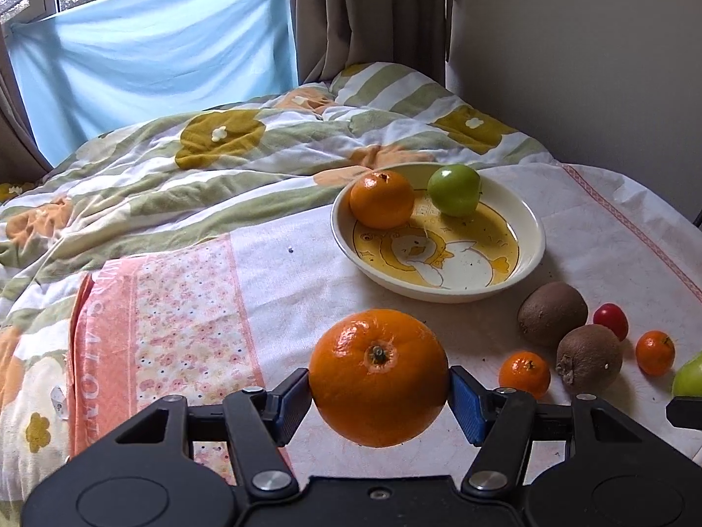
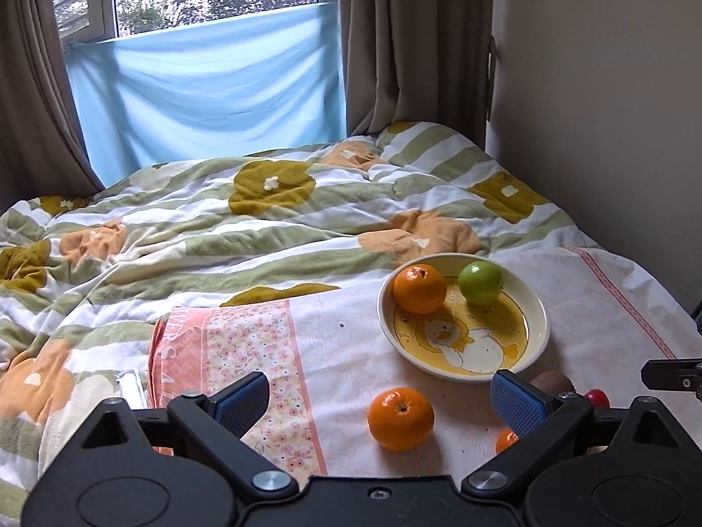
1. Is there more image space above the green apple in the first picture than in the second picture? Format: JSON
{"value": "no"}
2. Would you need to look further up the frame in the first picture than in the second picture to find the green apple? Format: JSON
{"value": "yes"}
